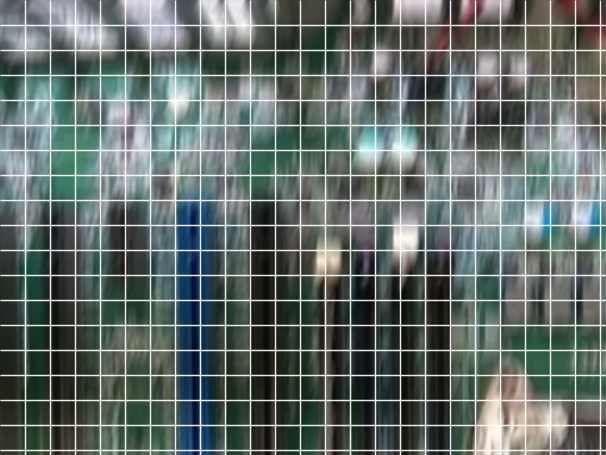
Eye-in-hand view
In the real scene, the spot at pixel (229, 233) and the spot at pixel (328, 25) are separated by 7 cm, point to point.
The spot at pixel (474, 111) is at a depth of 21 cm.
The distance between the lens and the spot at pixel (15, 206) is 22 cm.
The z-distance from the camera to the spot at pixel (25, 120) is 23 cm.
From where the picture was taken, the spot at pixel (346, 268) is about 21 cm away.
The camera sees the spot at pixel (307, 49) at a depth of 22 cm.
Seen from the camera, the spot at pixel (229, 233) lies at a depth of 22 cm.
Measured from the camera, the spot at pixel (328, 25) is 22 cm away.
